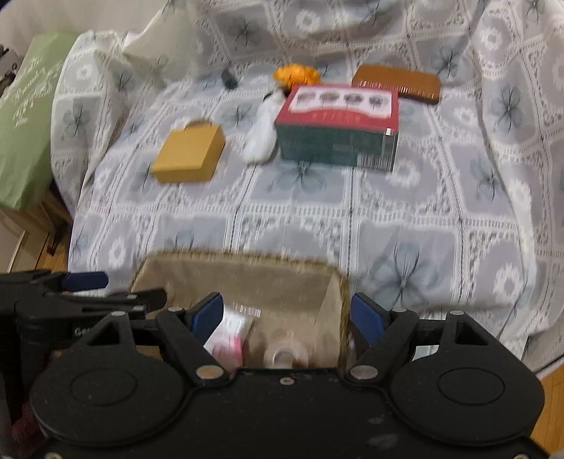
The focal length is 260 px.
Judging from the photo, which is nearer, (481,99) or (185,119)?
(481,99)

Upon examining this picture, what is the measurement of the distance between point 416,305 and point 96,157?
59.0cm

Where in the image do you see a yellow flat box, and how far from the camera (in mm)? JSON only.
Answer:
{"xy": [188, 151], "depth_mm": 335}

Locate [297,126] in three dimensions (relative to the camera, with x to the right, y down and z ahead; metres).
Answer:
(0.010, -0.119, 0.281)

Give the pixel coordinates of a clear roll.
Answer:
[282,353]

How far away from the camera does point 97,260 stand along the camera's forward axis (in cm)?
32.5

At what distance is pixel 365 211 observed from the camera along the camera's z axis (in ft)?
0.87

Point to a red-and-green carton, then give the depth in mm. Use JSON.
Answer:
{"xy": [338, 127], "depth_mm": 267}

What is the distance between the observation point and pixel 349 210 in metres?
0.27

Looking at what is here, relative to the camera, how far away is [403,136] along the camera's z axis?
1.051 ft

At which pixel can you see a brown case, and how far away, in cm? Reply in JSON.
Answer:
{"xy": [396, 82], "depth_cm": 37.2}

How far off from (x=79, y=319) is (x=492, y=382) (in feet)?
0.56

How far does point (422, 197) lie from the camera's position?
26.6cm

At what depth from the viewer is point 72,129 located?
1.171 feet

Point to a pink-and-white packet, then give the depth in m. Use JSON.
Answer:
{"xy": [229, 339], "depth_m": 0.274}

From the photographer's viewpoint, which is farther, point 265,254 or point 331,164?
point 331,164

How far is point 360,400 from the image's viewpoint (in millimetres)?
47

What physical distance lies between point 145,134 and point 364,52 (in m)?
0.45

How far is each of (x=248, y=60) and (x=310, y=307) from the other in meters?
0.49

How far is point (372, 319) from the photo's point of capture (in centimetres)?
10.1

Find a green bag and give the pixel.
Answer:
(25, 130)

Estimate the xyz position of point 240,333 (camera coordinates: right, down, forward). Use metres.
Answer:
(-0.054, 0.113, 0.281)

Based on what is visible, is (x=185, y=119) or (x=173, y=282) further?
(x=185, y=119)
